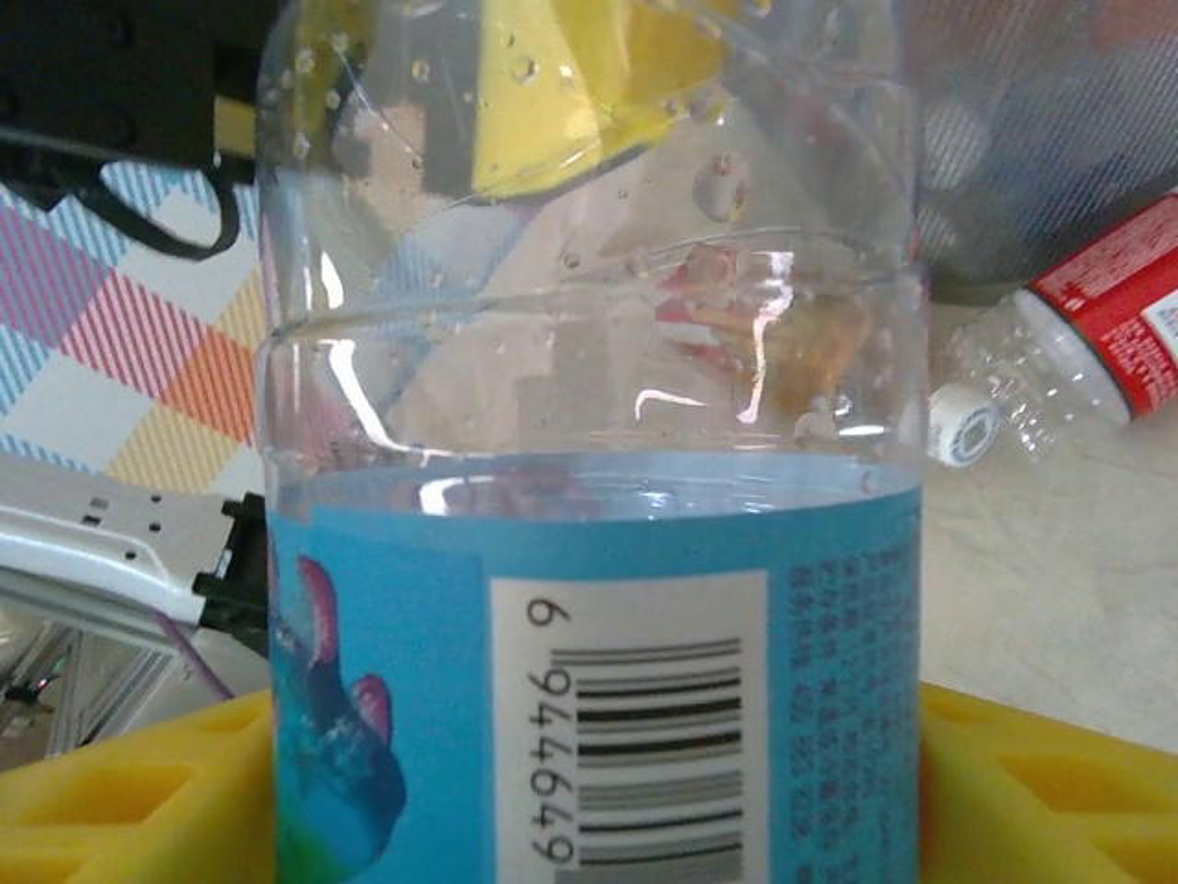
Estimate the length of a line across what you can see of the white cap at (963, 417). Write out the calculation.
Real size ~ 3.2 cm
Opposite edges: (961, 467), (965, 388)
Size in the image = sqrt((965 - 961)**2 + (467 - 388)**2) = 79 px
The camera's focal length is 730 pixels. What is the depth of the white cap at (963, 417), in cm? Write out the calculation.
Distance = focal length * real size / size in the image = 730 * 3.2 / 79 = 29.6 cm
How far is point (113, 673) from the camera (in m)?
0.87
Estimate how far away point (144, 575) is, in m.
0.38
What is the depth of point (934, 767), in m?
0.07
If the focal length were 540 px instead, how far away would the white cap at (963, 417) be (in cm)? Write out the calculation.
Distance = focal length * real size / size in the image = 540 * 3.2 / 79 = 21.9 cm
